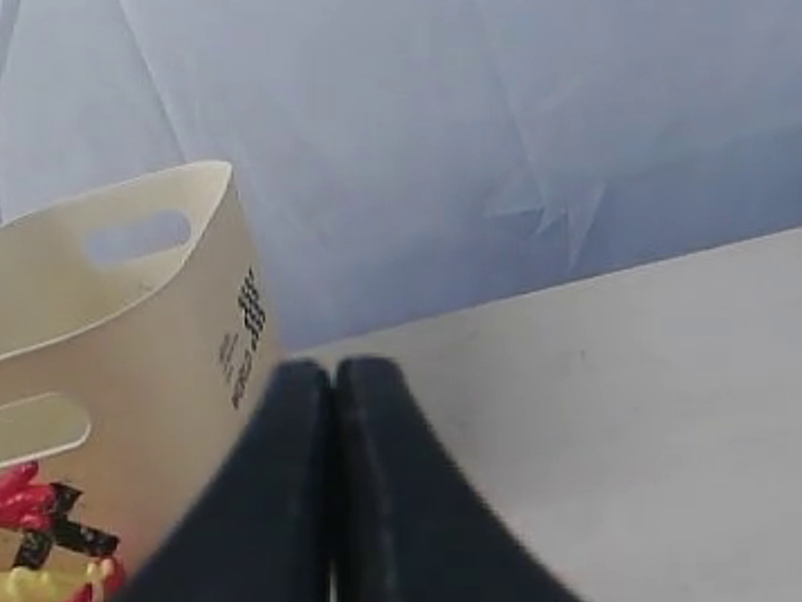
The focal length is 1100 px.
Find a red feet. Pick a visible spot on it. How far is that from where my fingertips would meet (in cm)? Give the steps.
Where the fingertips would meet: at (347, 454), depth: about 12.0 cm
Red feet: at (14, 504), depth: about 40.5 cm
Ahead = object depth - fingertip depth = 40.5 - 12.0 = 28.5 cm
Right of the fingertips: about -11.7 cm
Down from the fingertips: about 9.7 cm
Total distance = sqrt(ahead^2 + right^2 + down^2) = sqrt(28.5^2 + (-11.7)^2 + 9.7^2) = 32.3 cm
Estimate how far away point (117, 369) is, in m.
0.482
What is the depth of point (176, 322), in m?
0.505
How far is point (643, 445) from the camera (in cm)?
51.1
